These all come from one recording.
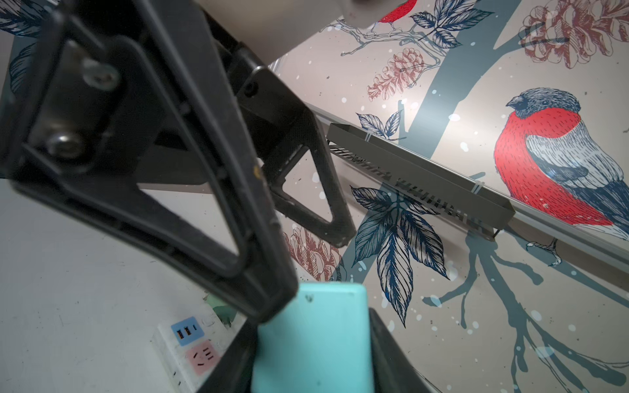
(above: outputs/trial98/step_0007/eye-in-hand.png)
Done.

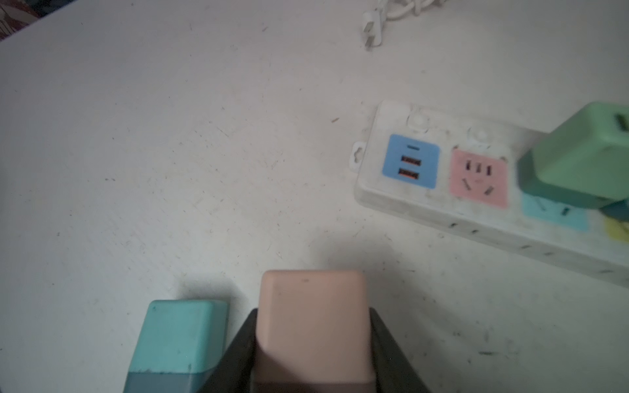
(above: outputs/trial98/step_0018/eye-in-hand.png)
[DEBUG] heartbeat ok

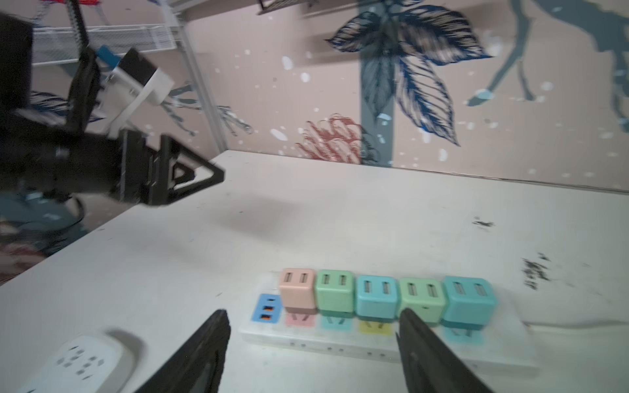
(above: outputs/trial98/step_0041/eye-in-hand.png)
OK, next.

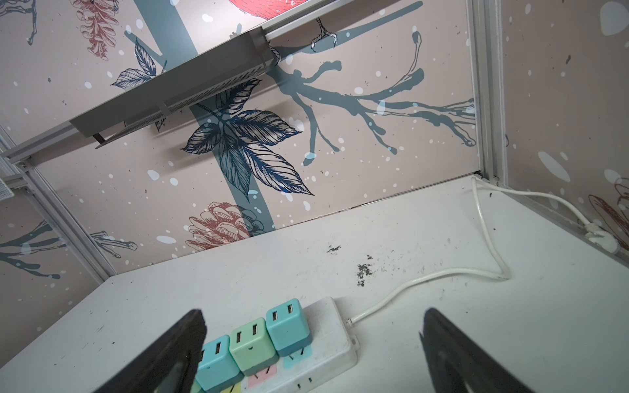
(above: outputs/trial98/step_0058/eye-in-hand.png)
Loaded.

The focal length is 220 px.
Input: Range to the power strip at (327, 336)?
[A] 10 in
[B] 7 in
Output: [A] 10 in
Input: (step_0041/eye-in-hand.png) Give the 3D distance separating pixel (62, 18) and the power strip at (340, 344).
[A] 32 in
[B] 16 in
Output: [A] 32 in
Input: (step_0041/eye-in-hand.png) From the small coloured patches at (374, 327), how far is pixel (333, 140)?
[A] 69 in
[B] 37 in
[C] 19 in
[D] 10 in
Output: [C] 19 in
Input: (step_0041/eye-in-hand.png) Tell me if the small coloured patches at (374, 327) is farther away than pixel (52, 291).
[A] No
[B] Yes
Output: [A] No
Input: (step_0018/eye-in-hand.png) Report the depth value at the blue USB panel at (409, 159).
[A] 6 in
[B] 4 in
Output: [A] 6 in
